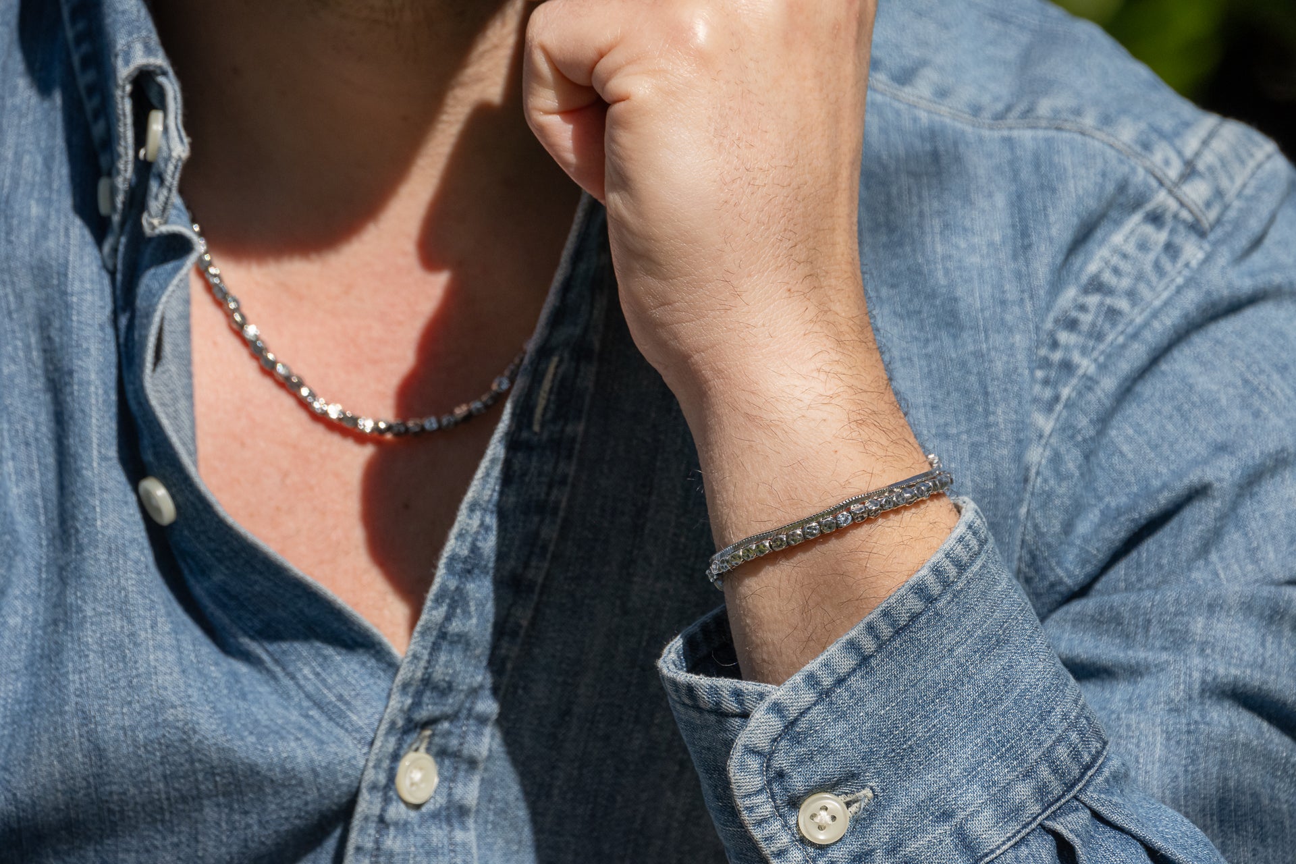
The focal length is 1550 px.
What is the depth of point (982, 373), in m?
0.422
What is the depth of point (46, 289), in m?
0.408
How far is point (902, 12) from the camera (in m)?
0.477
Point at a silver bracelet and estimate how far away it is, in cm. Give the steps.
Pixel: (831, 518)
Opposite edges: (707, 568), (950, 474)
Size in pixels = √((950 - 707)² + (568 - 474)²) = 261 px
True size ≈ 6.2 cm
Distance = focal length · true size / size in pixels = 1550 · 6.2 / 261 = 36.8 cm
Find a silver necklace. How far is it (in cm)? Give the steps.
Pixel: (333, 407)
Opposite edges: (198, 262), (468, 420)
Size in pixels = √((468 - 198)² + (420 - 262)²) = 313 px
True size ≈ 8.9 cm
Distance = focal length · true size / size in pixels = 1550 · 8.9 / 313 = 44.1 cm
